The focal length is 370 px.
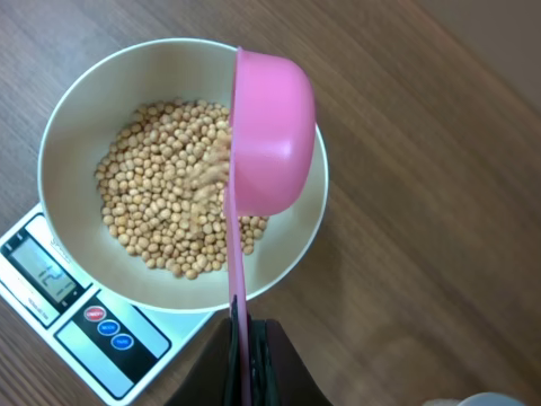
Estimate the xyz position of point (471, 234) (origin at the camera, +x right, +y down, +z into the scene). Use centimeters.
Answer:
(19.2, 3.0, 35.9)

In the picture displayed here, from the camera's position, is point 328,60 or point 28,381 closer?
point 28,381

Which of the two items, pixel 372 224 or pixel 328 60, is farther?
pixel 328 60

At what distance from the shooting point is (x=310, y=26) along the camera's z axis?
375 millimetres

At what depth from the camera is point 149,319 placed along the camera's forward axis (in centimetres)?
26.2

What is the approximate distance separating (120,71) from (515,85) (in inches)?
16.15

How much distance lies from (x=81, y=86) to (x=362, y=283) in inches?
10.38

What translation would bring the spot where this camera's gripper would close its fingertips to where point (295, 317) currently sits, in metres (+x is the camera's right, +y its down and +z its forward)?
(0.026, 0.061, 0.211)

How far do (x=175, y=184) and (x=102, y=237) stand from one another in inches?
2.37

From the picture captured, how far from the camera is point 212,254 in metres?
0.260

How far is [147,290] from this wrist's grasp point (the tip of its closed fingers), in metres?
0.136

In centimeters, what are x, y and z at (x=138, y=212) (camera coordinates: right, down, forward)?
(-9.2, 0.7, 25.0)

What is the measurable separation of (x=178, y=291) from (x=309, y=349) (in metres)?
0.136

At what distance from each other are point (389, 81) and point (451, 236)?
0.165 meters

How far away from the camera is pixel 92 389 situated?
0.823 feet

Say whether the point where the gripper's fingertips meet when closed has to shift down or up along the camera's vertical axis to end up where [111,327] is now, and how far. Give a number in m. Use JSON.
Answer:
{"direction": "down", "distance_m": 0.056}

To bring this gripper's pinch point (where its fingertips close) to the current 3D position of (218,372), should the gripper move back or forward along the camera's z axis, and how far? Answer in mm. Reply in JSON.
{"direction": "back", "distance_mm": 30}

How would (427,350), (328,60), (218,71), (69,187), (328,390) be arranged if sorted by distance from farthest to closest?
(328,60)
(427,350)
(328,390)
(218,71)
(69,187)

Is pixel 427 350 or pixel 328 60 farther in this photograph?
pixel 328 60

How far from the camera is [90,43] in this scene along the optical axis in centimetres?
32.1

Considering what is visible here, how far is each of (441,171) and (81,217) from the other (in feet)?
1.060

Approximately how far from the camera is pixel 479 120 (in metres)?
0.392

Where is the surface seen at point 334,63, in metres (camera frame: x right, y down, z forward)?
(0.063, -0.140, 0.371)

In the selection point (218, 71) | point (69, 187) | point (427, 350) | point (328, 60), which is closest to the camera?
point (69, 187)

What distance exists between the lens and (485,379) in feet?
1.080

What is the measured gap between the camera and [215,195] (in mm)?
264

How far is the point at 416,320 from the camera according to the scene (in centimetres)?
32.8
